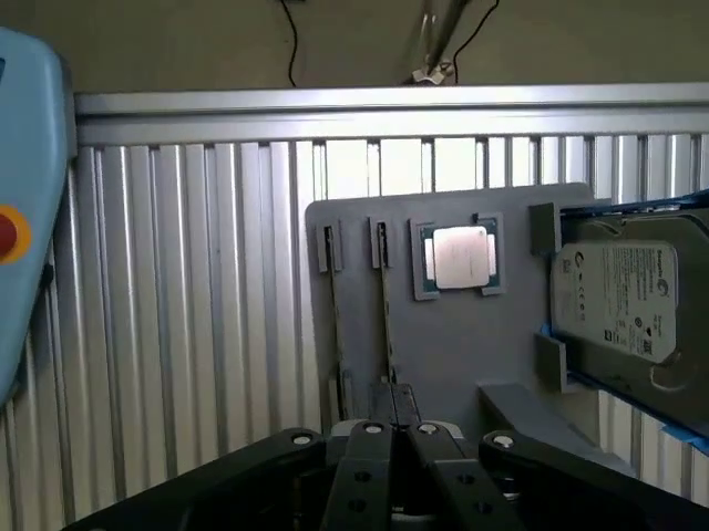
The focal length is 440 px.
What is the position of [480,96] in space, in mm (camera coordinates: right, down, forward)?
(92, -127, 316)

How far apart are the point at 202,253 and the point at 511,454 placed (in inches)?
10.71

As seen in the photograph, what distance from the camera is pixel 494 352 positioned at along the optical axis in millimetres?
319

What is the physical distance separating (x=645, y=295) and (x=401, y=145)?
0.600ft

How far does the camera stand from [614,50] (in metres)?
1.149

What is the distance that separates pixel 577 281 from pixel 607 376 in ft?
0.196

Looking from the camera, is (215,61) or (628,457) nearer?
(628,457)

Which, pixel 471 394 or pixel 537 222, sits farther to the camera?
pixel 471 394

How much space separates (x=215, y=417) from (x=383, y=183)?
0.707 feet

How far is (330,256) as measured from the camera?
0.991 ft

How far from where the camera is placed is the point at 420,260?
0.306m

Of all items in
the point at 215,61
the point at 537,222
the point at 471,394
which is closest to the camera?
the point at 537,222

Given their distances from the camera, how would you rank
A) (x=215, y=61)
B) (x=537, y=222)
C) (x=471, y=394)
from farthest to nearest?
(x=215, y=61) > (x=471, y=394) > (x=537, y=222)

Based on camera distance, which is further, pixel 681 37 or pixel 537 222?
pixel 681 37

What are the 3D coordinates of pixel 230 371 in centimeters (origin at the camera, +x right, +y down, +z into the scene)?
(-9.1, 7.5, 32.5)

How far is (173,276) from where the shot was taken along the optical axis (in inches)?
12.62

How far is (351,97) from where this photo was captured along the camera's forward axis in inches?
12.34

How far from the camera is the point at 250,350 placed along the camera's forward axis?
32.5 centimetres

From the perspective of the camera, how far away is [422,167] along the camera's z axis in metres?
0.320

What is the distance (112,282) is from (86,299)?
0.074ft

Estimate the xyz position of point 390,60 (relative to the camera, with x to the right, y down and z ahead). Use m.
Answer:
(0.096, -0.545, 1.122)

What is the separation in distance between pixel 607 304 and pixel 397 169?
0.535ft

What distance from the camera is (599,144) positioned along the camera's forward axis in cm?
32.0
